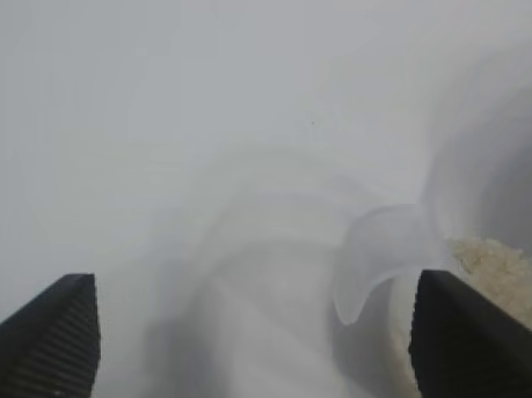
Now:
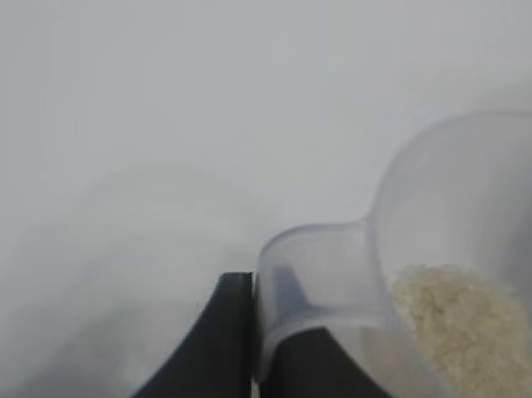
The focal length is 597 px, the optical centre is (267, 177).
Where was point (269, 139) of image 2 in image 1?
[278, 104]
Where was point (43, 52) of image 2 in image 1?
[71, 26]
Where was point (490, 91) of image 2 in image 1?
[482, 63]
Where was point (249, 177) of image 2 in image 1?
[260, 138]
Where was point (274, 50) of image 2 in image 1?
[282, 25]
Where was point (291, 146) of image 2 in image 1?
[298, 111]
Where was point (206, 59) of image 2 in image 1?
[220, 33]
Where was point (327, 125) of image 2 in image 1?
[331, 92]
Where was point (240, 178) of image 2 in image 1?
[252, 139]
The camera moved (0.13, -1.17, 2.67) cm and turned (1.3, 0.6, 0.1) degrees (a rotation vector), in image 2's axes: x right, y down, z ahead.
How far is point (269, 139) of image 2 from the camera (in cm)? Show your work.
In image 1: (278, 104)
Lens distortion: small
Corrected for the turn = (278, 104) rotated by (-1.3, -0.6, -0.1) degrees = (272, 118)
Shift in y = 118 − 139 = -21 px
Pixels from centre = 118 − 177 = -59 px
Depth = (focal length × move down − pixels from centre × move ahead) ÷ shift = (597 × (-1.17) − (-59) × 2.67) ÷ (-21) = (-698.49 − (-157.53)) ÷ (-21) = -540.96 ÷ (-21) = 25.8 cm
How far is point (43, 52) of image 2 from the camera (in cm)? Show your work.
In image 1: (71, 26)
Lens distortion: small
Corrected for the turn = (71, 26) rotated by (-1.3, -0.6, -0.1) degrees = (65, 40)
Shift in x = 65 − 43 = 22 px
Pixels from centre = 65 − 267 = -202 px
Depth = (focal length × move right − pixels from centre × move ahead) ÷ shift = (597 × 0.13 − (-202) × 2.67) ÷ 22 = (77.61 − (-539.34)) ÷ 22 = 616.95 ÷ 22 = 28.0 cm
